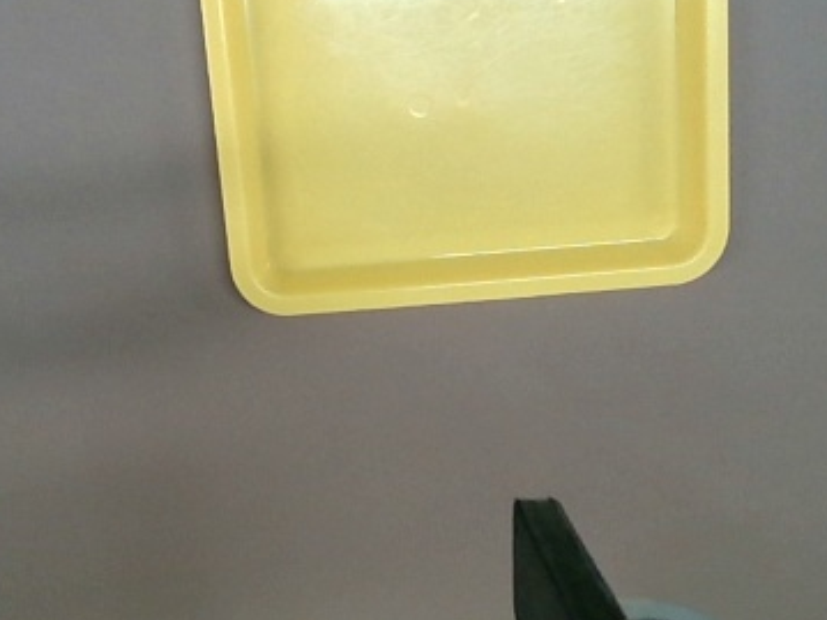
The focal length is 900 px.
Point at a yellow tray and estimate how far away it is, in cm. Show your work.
Pixel: (471, 280)
Endpoints: (212, 119), (729, 75)
Apparent size = √((729 − 212)² + (119 − 75)²) = 519 px
Actual size ≈ 33.5 cm
Distance from the camera = focal length × actual size / apparent size = 900 × 33.5 / 519 = 58.1 cm
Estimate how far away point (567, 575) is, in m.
0.122
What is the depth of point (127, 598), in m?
0.682
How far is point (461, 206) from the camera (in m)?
0.614
